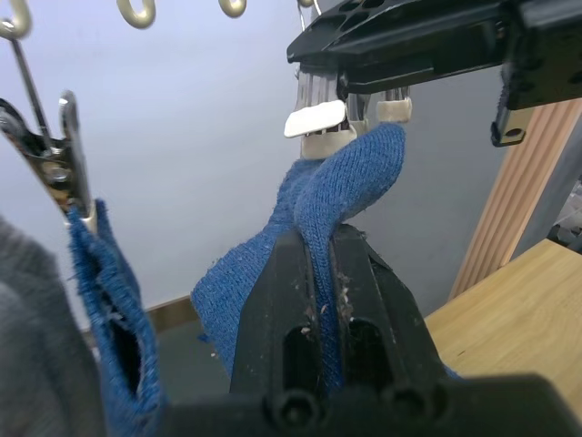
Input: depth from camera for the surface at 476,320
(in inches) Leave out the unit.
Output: 13.6
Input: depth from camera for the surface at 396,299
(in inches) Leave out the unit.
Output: 2.8
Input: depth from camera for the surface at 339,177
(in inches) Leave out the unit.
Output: 3.9
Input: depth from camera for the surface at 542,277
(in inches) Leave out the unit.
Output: 16.2
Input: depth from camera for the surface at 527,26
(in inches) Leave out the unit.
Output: 3.9
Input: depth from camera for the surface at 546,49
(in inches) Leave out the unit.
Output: 4.2
